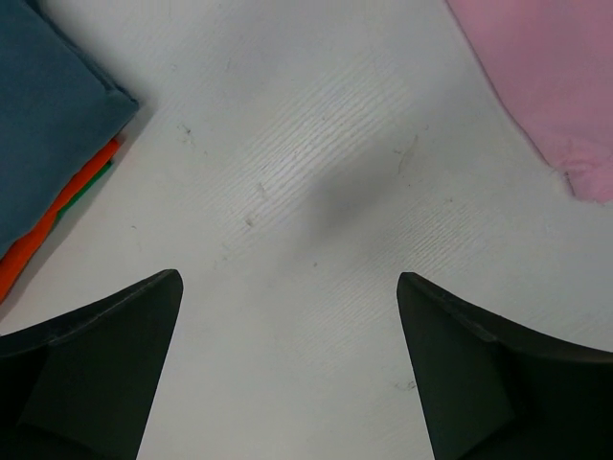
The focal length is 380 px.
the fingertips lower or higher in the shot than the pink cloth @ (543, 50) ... lower
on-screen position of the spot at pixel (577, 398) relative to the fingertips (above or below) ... below
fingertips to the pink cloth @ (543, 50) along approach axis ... 16.4 cm
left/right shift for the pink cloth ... 16.1 cm to the right
